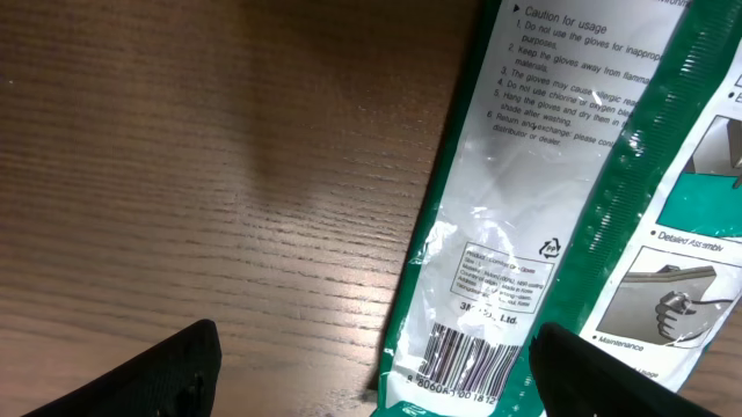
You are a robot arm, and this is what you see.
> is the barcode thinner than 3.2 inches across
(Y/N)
Y.
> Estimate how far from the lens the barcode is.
~6 inches.
